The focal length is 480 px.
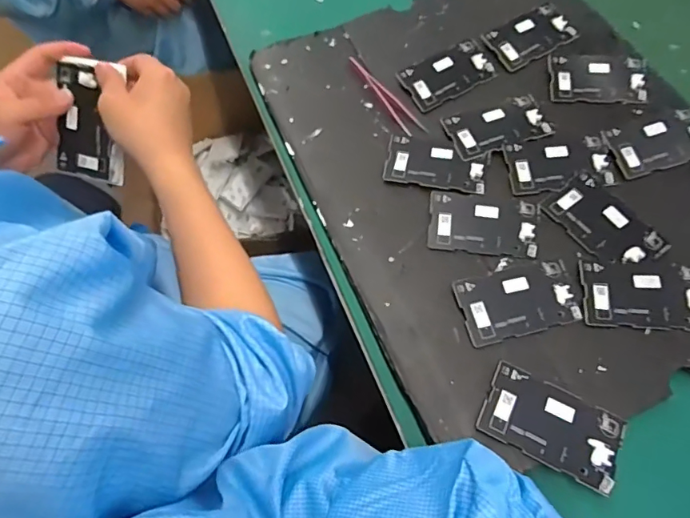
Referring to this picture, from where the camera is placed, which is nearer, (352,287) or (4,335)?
(4,335)

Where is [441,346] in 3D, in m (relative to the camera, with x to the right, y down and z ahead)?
(0.080, 0.072, 0.396)

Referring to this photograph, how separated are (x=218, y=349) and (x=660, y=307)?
349 millimetres

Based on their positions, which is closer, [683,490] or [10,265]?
[10,265]

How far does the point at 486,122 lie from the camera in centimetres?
48.5

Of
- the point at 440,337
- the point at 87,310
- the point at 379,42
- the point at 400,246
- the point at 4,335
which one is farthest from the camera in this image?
the point at 379,42

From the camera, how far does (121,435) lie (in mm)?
233

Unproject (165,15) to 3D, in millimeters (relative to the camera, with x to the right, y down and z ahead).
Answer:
(-316, -427, 836)

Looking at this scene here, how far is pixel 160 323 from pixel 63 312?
0.208ft

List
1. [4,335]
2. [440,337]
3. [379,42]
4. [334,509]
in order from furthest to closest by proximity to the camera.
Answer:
[379,42], [440,337], [334,509], [4,335]

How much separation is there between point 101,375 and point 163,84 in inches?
10.23

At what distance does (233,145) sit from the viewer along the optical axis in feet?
3.281

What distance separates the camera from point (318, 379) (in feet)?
2.031

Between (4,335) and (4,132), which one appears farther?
(4,132)

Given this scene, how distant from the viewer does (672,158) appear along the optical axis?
0.456 metres

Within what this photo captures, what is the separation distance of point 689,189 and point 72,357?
511 mm

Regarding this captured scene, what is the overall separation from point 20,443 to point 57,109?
0.334 metres

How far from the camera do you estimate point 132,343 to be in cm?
24.3

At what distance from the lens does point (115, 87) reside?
405 mm

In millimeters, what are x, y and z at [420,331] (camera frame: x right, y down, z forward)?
(63, 61, 403)

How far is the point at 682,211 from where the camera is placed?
0.436 m

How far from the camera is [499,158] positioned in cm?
46.8

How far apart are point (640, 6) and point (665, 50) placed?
0.230 ft
